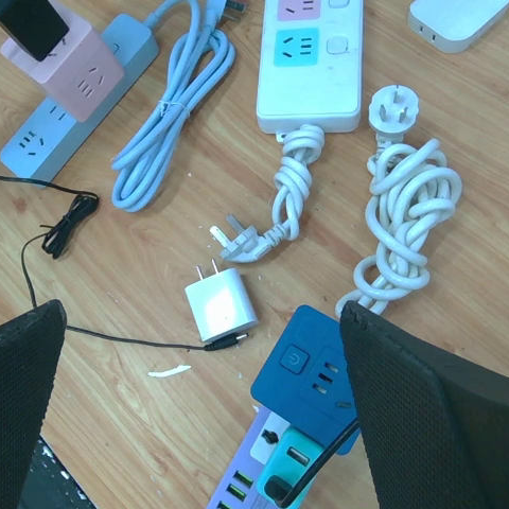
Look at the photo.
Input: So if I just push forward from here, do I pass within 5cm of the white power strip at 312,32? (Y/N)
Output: N.
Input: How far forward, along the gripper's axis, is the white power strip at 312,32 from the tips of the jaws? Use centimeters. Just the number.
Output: 28.3
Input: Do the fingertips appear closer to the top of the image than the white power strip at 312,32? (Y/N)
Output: N.
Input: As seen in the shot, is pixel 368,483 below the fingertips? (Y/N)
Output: Y.
